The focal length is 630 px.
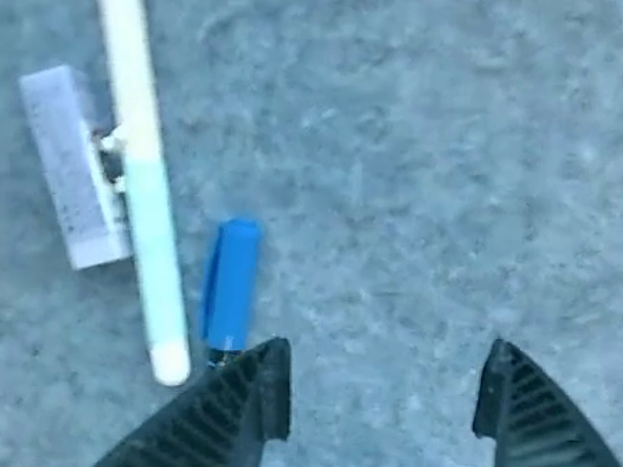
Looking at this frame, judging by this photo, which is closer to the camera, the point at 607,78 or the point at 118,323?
the point at 607,78

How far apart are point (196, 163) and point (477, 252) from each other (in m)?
0.092

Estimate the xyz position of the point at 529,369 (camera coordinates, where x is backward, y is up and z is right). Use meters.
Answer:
(-0.114, -0.025, 0.040)

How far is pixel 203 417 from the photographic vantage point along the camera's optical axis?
104 millimetres

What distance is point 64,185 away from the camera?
191mm

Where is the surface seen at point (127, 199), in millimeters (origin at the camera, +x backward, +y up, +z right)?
(-196, 11, -57)

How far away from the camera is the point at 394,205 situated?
0.191 metres

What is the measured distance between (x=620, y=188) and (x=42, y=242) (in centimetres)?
18.1

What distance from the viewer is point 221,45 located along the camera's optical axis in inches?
7.73

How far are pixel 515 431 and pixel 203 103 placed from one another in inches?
5.51

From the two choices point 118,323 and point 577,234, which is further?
point 118,323

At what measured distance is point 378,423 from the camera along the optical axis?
7.75 inches

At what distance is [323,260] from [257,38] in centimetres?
7.1

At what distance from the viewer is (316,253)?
0.195m

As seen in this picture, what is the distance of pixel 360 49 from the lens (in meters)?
0.190

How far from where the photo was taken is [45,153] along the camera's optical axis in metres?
0.190

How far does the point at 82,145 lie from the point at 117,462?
0.121m

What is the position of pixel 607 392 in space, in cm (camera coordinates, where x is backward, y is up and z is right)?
(-18.5, -4.8, 8.8)

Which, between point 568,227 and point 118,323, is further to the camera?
point 118,323

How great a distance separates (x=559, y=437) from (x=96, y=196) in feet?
0.476

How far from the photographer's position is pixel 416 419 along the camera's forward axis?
0.638ft
